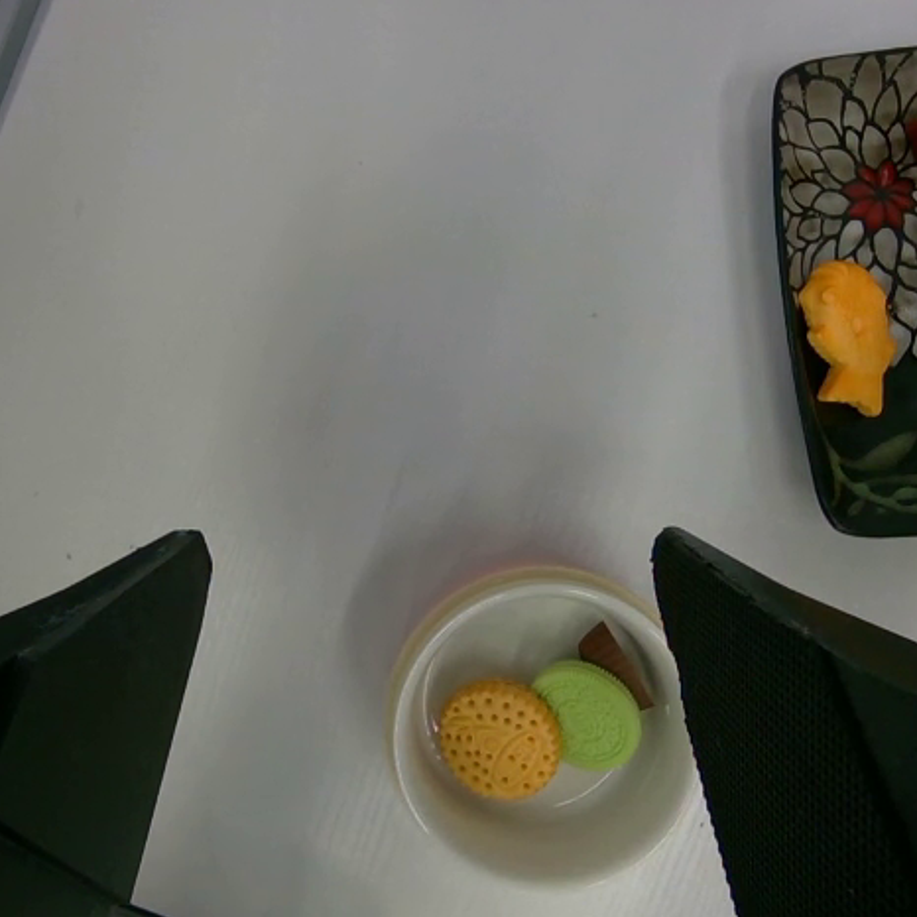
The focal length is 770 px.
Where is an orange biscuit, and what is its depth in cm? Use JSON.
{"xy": [500, 738], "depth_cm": 28.6}
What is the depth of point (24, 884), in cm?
8.6
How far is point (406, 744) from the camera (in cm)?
26.8
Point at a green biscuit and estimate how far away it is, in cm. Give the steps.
Location: (591, 715)
Edge pixels: (569, 659), (615, 770)
Apparent size = sqrt((615 - 569)^2 + (770 - 659)^2) = 120 px
Real size: about 4.5 cm
Depth = focal length * real size / apparent size = 770 * 4.5 / 120 = 28.9 cm
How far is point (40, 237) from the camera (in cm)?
32.9
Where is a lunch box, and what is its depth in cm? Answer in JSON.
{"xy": [540, 856], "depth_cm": 27.6}
